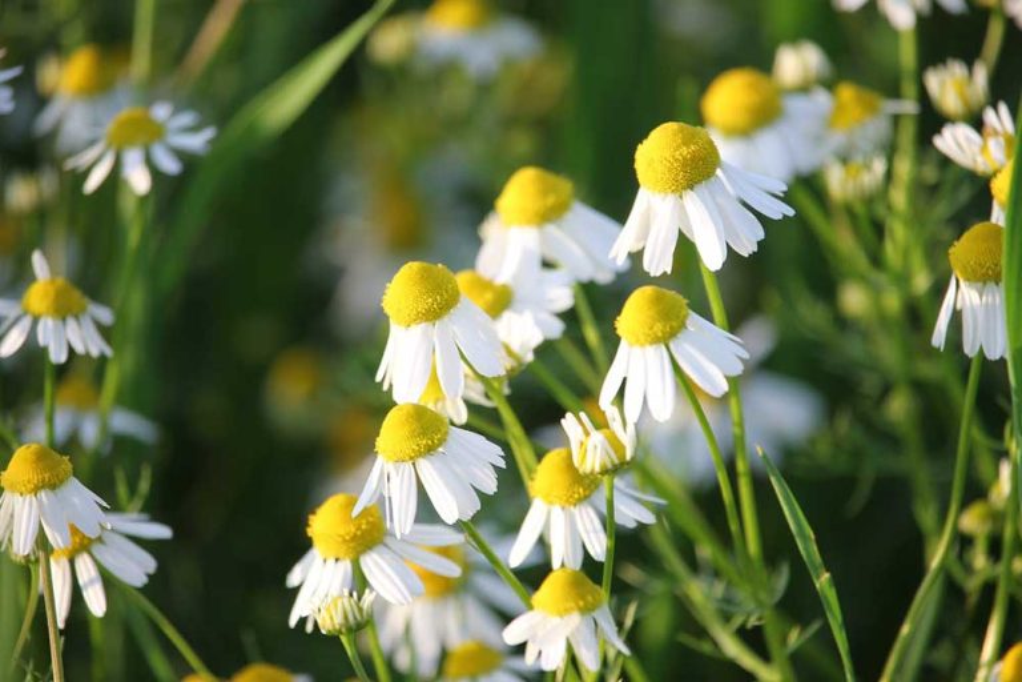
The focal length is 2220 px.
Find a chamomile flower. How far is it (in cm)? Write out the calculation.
Pixel: (693, 201)
Opposite edges: (632, 205), (789, 207)
Size in the image = √((789 − 632)² + (207 − 205)²) = 157 px
Physical size ≈ 1.5 cm
Depth = focal length × physical size ÷ size in the image = 2220 × 1.5 ÷ 157 = 21.2 cm
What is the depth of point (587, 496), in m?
0.218
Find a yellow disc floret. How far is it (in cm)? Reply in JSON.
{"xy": [675, 159], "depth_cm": 21.4}
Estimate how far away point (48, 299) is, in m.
0.247
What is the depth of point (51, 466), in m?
0.215
